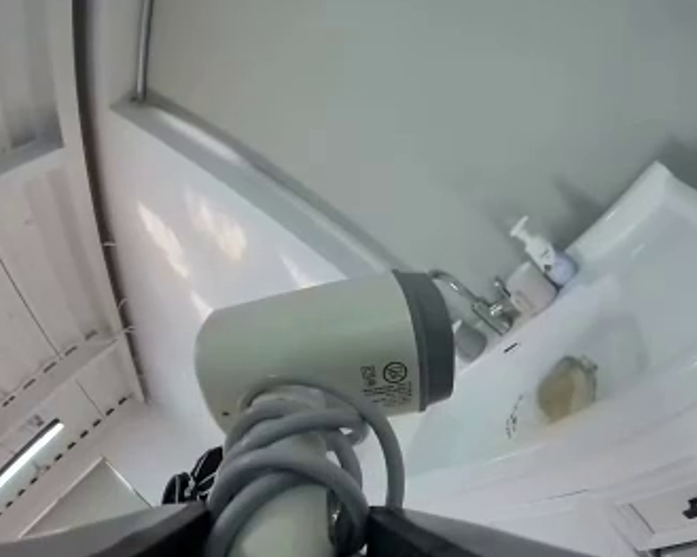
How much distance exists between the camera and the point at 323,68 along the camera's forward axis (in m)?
0.95

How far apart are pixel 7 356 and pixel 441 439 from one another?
2943 mm

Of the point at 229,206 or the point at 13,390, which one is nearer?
the point at 229,206

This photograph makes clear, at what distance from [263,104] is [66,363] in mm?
2803

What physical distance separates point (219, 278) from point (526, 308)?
49.79 inches

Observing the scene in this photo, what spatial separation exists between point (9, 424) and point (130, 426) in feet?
6.86

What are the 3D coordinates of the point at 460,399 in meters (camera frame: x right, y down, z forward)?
(0.338, 0.337, 0.881)

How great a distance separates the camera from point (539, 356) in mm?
720

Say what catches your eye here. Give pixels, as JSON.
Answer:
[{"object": "dryer", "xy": [323, 344]}]

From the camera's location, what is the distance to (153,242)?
5.338 ft

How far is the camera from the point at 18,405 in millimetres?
1693

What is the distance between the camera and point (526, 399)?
24.77 inches

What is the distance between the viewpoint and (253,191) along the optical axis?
1.18 m

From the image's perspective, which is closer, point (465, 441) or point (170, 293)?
point (465, 441)

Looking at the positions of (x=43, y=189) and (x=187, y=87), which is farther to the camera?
(x=43, y=189)

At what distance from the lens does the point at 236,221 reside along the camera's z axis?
120.5 centimetres

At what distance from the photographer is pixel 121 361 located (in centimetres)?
290.4

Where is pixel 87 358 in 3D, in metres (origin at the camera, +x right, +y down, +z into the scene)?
(-2.384, 0.641, 2.270)
